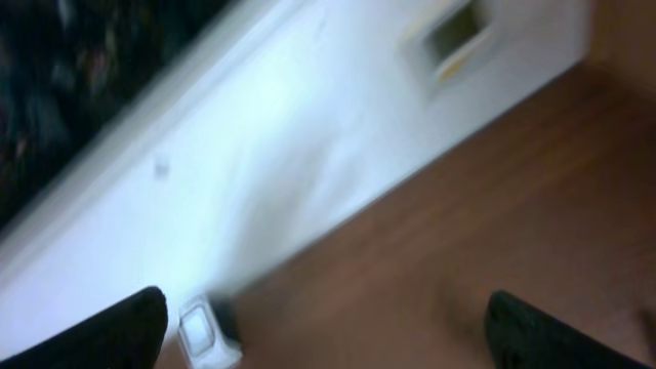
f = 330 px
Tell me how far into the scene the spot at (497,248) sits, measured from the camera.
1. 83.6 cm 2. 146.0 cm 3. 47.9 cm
3. 47.9 cm

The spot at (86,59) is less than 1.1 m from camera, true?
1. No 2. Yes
2. Yes

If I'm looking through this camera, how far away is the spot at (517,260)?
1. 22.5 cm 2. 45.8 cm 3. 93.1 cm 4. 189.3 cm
2. 45.8 cm

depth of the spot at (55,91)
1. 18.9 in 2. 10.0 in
1. 18.9 in

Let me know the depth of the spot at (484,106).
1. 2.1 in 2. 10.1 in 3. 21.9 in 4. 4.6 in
3. 21.9 in

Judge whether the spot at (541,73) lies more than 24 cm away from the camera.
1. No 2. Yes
2. Yes

